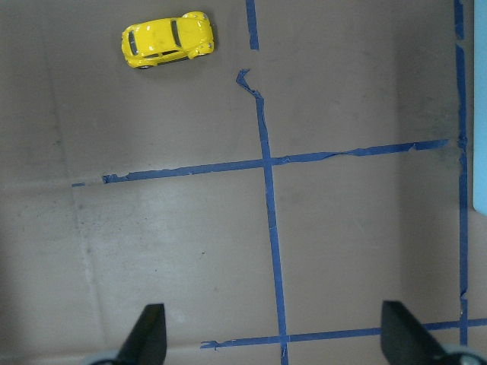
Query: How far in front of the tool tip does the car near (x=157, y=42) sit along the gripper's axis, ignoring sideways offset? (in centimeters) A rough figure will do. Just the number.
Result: 24
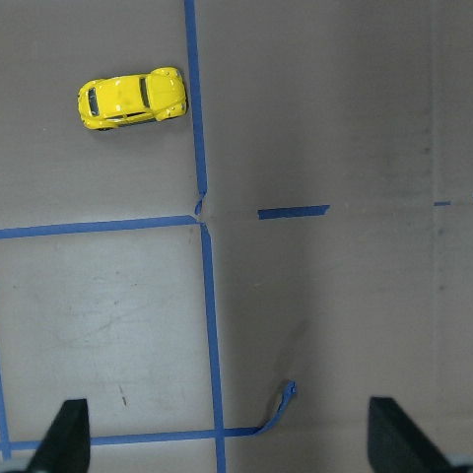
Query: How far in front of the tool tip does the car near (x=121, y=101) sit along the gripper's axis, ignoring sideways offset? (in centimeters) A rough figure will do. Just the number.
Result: 29
